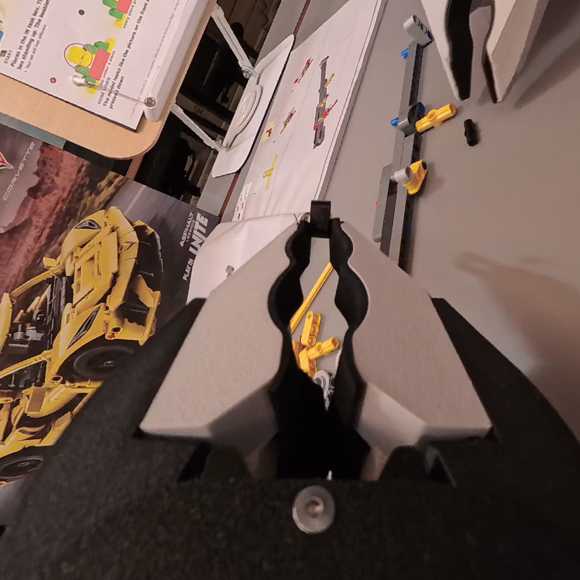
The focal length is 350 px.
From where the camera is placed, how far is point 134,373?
79mm

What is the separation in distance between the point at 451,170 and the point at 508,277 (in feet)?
0.242

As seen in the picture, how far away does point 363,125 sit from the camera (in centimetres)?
27.0

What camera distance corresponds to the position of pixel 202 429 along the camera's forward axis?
67 mm

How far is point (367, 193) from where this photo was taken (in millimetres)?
240

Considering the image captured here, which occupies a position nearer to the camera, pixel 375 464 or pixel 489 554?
pixel 489 554

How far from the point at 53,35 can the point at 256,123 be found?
24.7 centimetres

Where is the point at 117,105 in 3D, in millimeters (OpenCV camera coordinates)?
(-202, -222, 421)

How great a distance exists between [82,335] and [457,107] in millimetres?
427

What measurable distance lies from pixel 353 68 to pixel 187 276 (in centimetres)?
31.7

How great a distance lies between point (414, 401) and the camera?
69 millimetres

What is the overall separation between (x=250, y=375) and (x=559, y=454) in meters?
0.059

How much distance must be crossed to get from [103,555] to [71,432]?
0.085 feet

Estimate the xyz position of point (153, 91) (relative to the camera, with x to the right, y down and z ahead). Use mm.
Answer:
(-156, -233, 406)

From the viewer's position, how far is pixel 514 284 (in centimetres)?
13.8

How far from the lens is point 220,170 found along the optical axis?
58.3 cm

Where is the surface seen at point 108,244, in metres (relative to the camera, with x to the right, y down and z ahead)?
(-0.210, -0.057, 0.429)

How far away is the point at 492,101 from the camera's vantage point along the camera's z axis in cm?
16.0

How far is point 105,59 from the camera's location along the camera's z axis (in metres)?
0.414
